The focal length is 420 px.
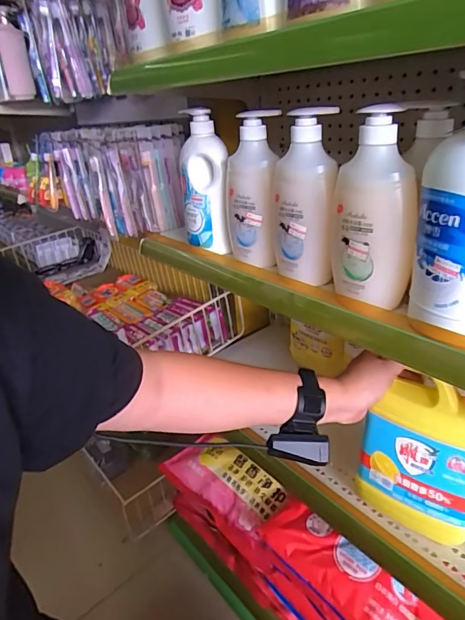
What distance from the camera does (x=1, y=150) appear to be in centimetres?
189.9

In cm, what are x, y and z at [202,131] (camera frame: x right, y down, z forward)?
(-4.5, -26.7, 61.1)

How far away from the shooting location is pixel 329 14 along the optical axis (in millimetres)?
366

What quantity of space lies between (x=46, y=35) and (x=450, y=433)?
3.570ft

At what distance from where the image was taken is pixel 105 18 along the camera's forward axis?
924 millimetres

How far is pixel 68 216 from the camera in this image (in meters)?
1.523

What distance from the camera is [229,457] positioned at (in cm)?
92.1

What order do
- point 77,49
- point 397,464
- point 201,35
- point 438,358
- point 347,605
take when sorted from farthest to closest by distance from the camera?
point 77,49 → point 347,605 → point 397,464 → point 201,35 → point 438,358

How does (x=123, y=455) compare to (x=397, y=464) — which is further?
(x=123, y=455)

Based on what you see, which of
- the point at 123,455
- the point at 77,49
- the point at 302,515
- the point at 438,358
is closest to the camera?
the point at 438,358

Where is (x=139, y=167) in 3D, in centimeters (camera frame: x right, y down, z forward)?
(-18.9, -29.3, 84.2)

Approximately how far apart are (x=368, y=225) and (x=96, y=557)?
1102 millimetres

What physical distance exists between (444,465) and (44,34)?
113.1 centimetres

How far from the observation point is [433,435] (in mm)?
516

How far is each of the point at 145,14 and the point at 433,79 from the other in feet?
1.493

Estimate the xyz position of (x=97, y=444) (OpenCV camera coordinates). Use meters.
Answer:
(-0.364, 0.361, 1.171)

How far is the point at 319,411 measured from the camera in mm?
498

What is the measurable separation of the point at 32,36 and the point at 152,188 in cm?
55.2

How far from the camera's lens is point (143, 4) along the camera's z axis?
22.01 inches

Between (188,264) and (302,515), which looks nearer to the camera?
(188,264)

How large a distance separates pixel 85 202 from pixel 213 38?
28.98 inches

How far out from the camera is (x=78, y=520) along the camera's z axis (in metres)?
1.164
